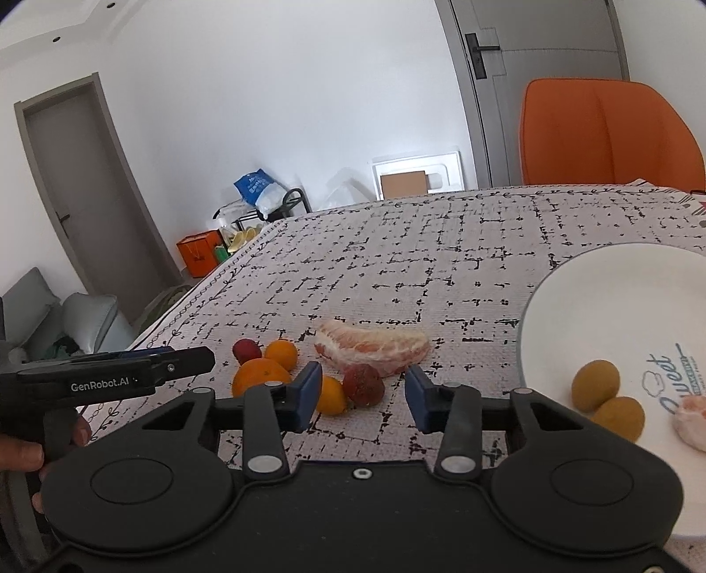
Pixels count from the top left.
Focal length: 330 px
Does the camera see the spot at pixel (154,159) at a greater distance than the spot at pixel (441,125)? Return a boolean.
True
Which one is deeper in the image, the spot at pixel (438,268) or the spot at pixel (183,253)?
The spot at pixel (183,253)
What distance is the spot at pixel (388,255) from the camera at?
Around 0.33 meters
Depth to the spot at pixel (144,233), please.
Around 2.24 meters
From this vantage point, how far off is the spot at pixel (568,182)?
Around 0.52 meters
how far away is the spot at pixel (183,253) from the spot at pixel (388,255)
Around 2.53 meters
